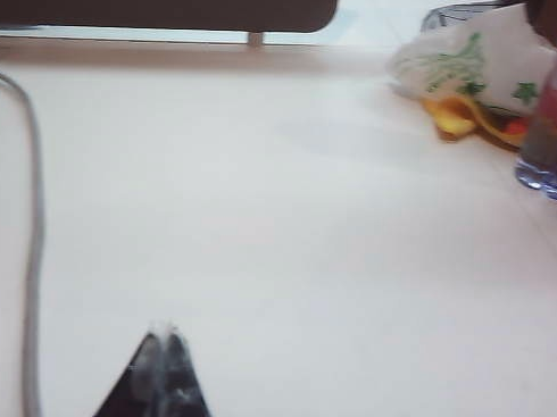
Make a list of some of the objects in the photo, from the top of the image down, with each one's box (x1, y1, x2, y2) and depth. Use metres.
1. white plastic bag: [388, 5, 556, 116], 0.458 m
2. yellow banana peel: [422, 95, 526, 148], 0.492 m

